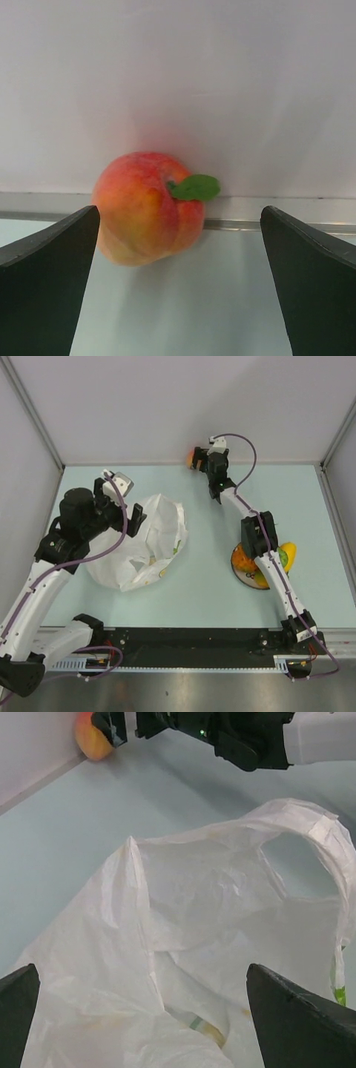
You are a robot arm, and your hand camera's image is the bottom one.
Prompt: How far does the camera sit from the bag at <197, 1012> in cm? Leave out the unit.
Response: 40.7

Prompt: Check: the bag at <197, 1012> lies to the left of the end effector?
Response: No

